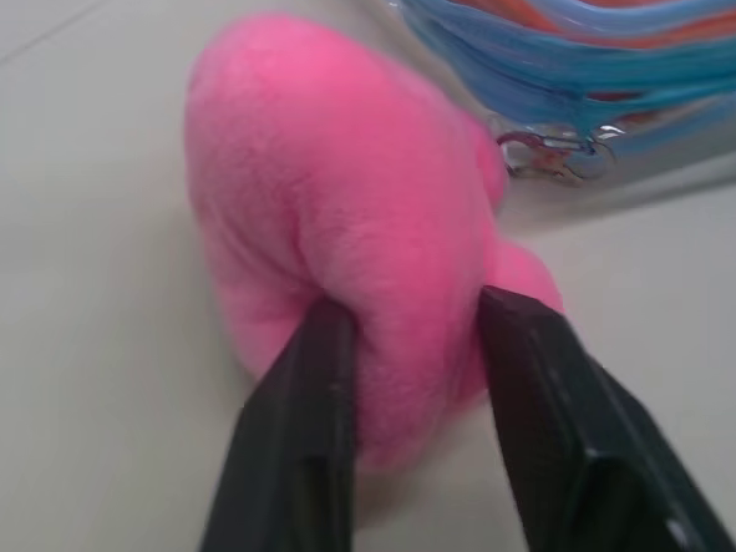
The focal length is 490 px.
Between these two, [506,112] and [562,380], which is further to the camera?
[506,112]

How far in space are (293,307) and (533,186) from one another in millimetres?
87

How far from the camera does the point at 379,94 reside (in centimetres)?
8.0

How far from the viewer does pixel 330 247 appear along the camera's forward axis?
0.078 meters

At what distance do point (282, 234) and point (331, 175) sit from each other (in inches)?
0.61

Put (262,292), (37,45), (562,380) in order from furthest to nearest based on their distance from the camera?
(37,45)
(262,292)
(562,380)

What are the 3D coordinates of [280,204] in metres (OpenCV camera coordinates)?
(-0.014, -0.012, 0.081)

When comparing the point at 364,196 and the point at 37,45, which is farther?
the point at 37,45

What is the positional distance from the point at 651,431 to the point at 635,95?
99 millimetres

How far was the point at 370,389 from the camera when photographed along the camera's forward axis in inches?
3.08

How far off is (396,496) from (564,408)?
3.7cm

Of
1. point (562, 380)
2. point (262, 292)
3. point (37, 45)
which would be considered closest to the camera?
point (562, 380)

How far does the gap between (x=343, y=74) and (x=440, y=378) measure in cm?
5.2

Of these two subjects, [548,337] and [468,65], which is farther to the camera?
[468,65]

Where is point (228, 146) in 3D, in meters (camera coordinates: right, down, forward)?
(-0.023, -0.022, 0.081)

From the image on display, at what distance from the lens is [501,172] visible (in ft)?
0.455

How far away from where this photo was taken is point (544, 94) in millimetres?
134

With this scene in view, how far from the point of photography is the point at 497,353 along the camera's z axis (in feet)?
0.252

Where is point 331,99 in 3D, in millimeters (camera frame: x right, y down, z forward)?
(-6, -28, 77)

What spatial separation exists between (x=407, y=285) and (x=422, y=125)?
0.028 meters

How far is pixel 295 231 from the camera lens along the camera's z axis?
0.083 m

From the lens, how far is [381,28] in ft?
0.590

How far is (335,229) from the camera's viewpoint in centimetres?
7.7
